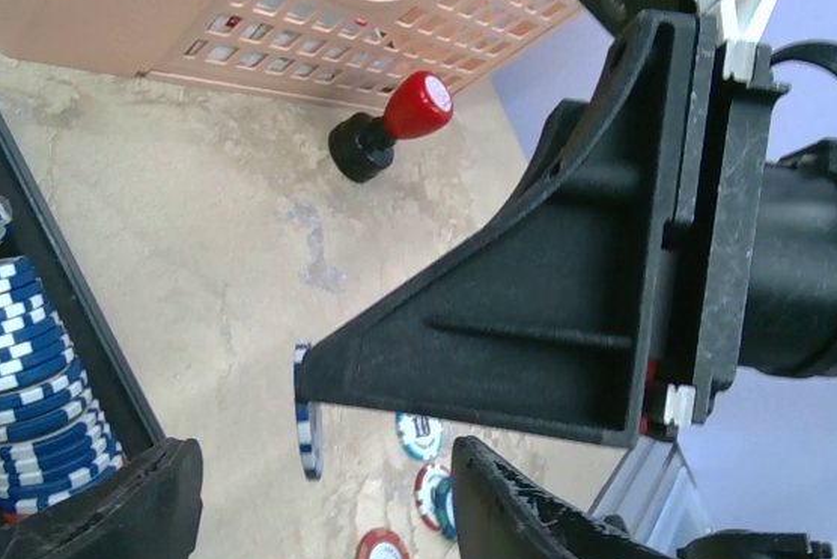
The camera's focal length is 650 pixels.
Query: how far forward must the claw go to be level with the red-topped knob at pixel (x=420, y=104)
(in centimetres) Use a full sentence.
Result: Along the gripper's pointing direction, the red-topped knob at pixel (x=420, y=104) lies ahead of the fingertips by 27.0 centimetres.
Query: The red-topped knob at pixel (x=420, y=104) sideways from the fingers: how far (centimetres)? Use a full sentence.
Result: To line the gripper up with the red-topped knob at pixel (x=420, y=104), it needs to move 4.4 centimetres right.
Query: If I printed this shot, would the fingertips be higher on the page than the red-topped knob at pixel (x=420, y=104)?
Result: No.
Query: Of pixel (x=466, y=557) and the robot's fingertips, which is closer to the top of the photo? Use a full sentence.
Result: The robot's fingertips are closer to the top edge than pixel (x=466, y=557).
